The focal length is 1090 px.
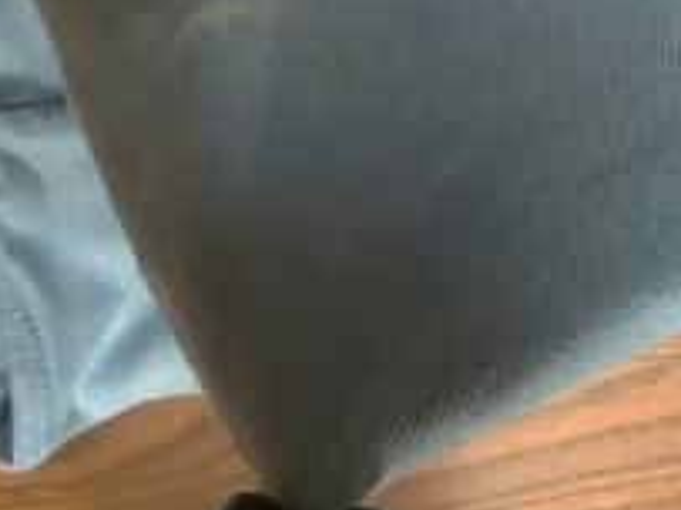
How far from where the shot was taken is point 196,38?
0.19 meters

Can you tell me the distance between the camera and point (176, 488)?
1.020 feet

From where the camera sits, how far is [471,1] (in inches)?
7.66

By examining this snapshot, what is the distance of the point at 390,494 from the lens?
12.39 inches

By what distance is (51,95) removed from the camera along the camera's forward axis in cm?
22.3

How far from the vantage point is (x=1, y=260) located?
24.0 cm

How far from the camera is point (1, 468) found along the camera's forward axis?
1.001 feet

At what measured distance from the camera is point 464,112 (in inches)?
7.80

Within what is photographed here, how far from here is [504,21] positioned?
0.642 ft
